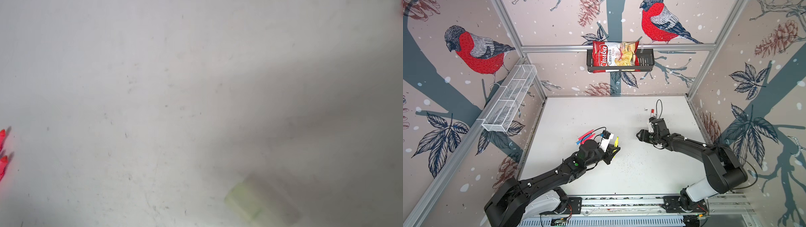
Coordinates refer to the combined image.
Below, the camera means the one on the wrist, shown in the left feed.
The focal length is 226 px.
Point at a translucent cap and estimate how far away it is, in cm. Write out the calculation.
Position in the image: (260, 210)
Opposite edges: (248, 223), (280, 191)
Span in the image = sqrt((280 - 248)^2 + (223 - 191)^2) = 45 px
Actual span ≈ 2.6 cm
Distance from the camera = focal length * actual span / span in the image = 226 * 2.6 / 45 = 13.1 cm
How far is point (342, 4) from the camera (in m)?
0.12
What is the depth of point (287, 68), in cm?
13.6
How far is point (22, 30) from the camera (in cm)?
29.8
